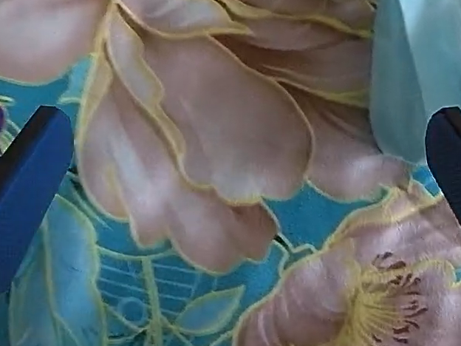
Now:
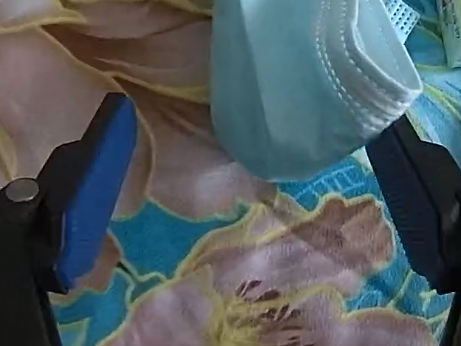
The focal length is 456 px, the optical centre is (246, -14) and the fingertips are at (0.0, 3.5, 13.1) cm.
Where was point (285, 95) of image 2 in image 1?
[442, 97]
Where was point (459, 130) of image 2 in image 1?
out of view
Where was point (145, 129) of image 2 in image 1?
[306, 125]
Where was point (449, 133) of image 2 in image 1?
out of view
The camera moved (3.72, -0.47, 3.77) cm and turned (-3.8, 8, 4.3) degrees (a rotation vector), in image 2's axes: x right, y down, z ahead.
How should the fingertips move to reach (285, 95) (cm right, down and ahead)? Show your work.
Match in image 1: (442, 97)
Lens distortion: too large to triangulate
Estimated depth ≈ 11.3 cm
Right of the camera = (x − centre x) × depth ÷ focal length = (285 − 246) × 11.3 ÷ 456 = 1.0 cm
Down from the camera = (y − centre y) × depth ÷ focal length = (95 − (-14)) × 11.3 ÷ 456 = 2.7 cm
From the fingertips = (right, down, depth) − fingertips = (1.0, 2.7, 11.3) − (0.0, 3.5, 13.1) = (1.0, -0.8, -1.8) cm
Between the fingers? maybe
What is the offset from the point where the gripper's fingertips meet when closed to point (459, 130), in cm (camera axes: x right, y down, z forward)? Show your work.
Match in image 1: out of view, so can't triangulate
Estimated depth ≈ 15.0 cm
Right of the camera ≈ 7.9 cm
Down from the camera ≈ 5.4 cm
From the fingertips = (right, down, depth) − fingertips = (7.9, 5.4, 15.0) − (0.0, 3.5, 13.1) = (7.9, 1.9, 1.9) cm
Between the fingers? no
